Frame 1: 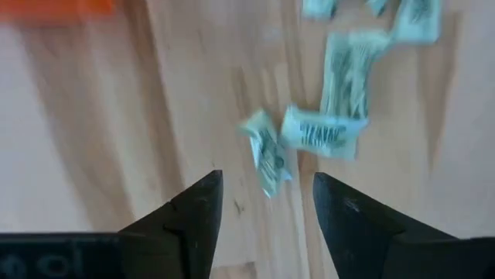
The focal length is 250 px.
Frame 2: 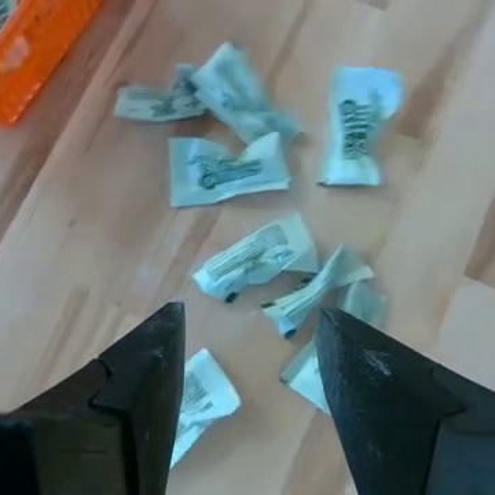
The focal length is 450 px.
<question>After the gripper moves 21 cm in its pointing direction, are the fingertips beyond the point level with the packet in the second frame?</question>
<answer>yes</answer>
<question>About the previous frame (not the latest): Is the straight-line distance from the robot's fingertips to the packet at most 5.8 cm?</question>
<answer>no</answer>
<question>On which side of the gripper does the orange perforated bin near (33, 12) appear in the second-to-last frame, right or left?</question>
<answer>left</answer>
